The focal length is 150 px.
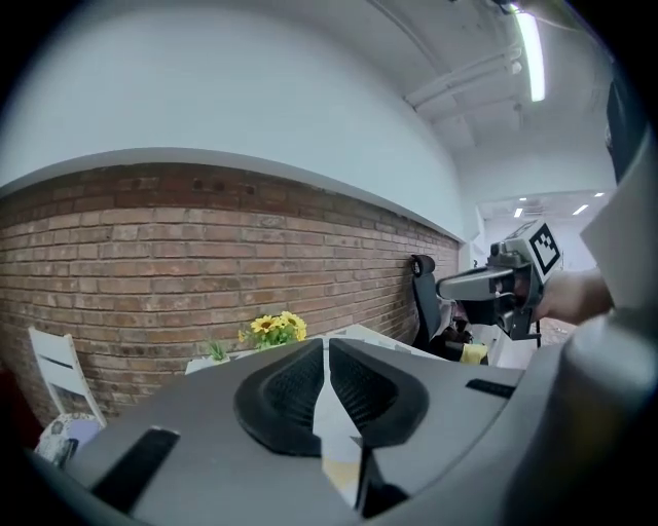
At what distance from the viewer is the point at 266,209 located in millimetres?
561

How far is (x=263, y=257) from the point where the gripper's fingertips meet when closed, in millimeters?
516

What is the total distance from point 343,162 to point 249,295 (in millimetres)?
655

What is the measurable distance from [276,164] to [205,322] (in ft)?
1.94

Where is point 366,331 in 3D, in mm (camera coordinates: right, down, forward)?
(212, 341, 731)

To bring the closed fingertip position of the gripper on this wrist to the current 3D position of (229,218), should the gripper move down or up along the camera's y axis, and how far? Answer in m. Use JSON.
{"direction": "up", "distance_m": 0.216}

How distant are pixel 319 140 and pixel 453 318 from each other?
1.59 meters

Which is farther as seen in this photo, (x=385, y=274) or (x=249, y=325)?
(x=385, y=274)

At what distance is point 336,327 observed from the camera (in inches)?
29.73

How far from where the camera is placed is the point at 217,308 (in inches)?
18.52

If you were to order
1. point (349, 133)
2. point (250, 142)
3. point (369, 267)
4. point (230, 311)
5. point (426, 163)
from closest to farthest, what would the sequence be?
point (250, 142) < point (230, 311) < point (349, 133) < point (369, 267) < point (426, 163)

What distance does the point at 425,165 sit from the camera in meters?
1.10

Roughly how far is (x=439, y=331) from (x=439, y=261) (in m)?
0.93

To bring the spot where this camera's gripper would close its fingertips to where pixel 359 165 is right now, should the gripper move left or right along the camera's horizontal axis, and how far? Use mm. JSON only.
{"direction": "right", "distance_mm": 153}

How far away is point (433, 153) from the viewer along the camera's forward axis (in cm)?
129.2

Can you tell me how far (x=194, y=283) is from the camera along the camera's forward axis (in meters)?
0.43

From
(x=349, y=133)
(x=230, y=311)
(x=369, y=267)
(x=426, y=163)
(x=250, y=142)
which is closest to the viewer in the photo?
(x=250, y=142)

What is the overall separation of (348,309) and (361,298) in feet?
0.36

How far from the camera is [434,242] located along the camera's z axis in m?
1.49

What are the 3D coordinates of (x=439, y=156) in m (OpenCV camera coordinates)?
(1.416, -1.328, 1.421)

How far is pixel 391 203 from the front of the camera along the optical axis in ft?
2.63

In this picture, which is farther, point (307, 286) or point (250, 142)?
point (307, 286)

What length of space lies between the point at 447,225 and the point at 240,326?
1.98 meters

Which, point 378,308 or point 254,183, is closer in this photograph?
point 254,183

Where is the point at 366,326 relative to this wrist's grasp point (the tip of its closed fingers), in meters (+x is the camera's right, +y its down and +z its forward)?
(0.244, 0.322, 0.768)

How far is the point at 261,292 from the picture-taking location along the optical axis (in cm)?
55.8

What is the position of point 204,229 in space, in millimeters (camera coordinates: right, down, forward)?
(-409, -118, 444)
